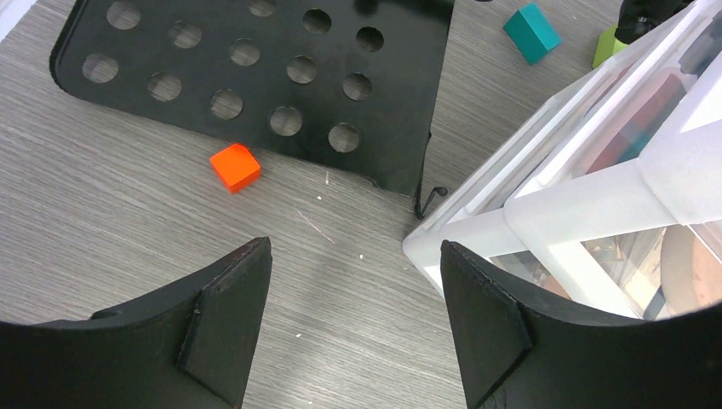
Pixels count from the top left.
1. If sunlight bounced off a mirror at the orange block at pixel (234, 164) and landed on the teal block at pixel (530, 30), which way in the frame would the reflected light travel, left or right?
right
2. If the goal is to get the black perforated plate at pixel (149, 54) farther from the photo's vertical midline, should I tap its left or right side?
right
